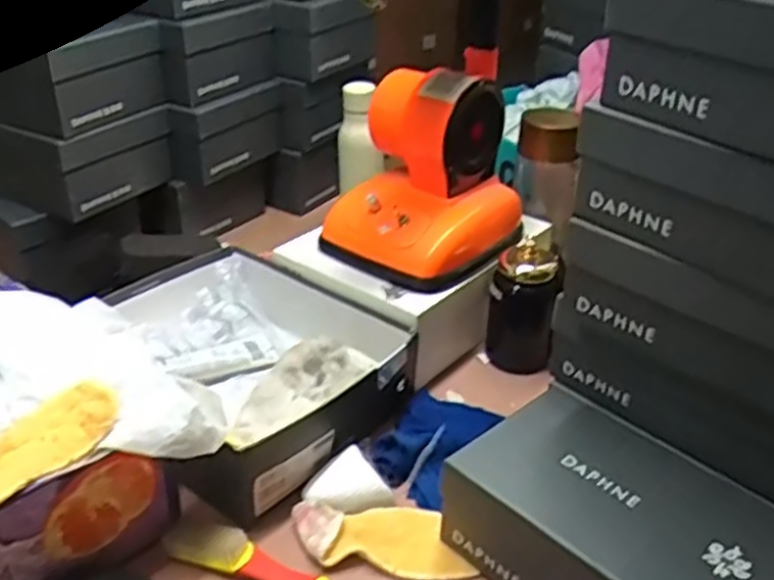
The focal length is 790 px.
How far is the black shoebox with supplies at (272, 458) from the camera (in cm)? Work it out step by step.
Edge pixels: (173, 463), (413, 369)
Real size ~ 27.9 cm
Size in pixels = sqrt((413 - 173)**2 + (463 - 369)**2) = 258 px
Depth = focal length * real size / size in pixels = 790 * 27.9 / 258 = 85.4 cm
